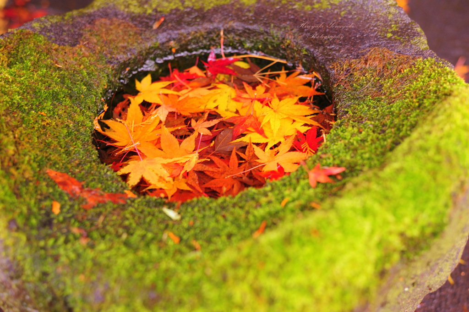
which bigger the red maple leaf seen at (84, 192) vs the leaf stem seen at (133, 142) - the red maple leaf
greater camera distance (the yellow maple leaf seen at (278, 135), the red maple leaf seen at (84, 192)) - the yellow maple leaf
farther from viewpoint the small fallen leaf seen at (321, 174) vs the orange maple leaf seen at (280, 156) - the orange maple leaf
